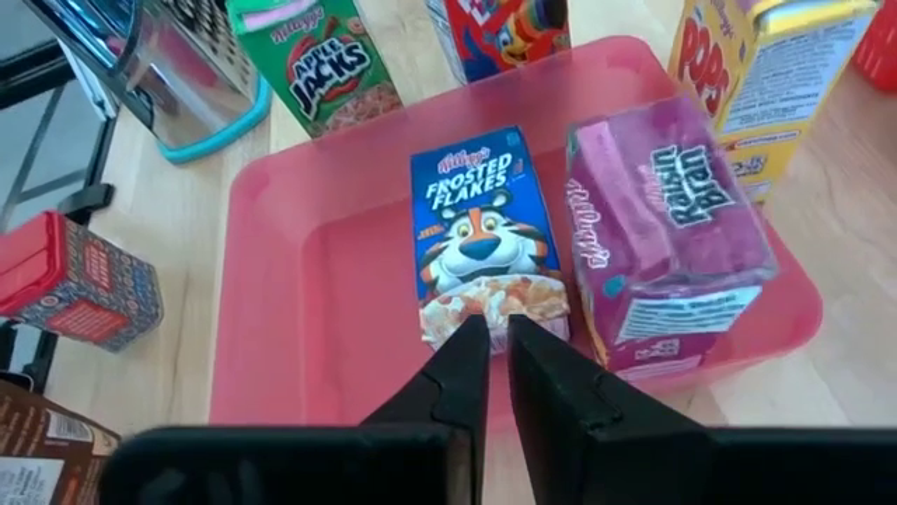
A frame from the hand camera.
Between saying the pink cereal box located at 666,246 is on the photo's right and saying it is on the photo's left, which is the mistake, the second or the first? the second
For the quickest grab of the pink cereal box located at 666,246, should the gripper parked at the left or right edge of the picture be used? right
